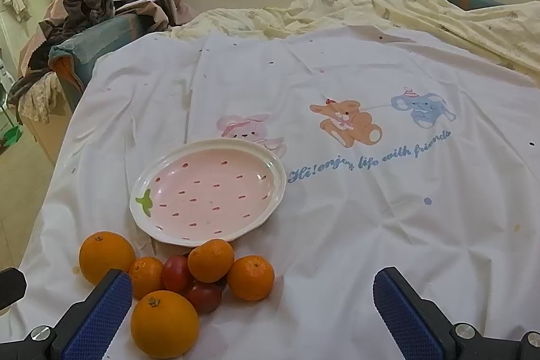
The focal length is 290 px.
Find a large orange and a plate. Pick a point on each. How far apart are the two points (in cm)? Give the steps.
Large orange: at (164, 320), depth ≈ 20.8 cm
Plate: at (216, 187), depth ≈ 39.3 cm
Offset across the image ≈ 10.8 cm
Depth offset = 39.3 - 20.8 = 18.5 cm
Distance = sqrt(offset across the image^2 + depth offset^2) = sqrt(10.8^2 + 18.5^2) = 21.4 cm
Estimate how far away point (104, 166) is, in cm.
42.5
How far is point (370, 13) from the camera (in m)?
1.01
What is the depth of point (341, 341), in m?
0.20
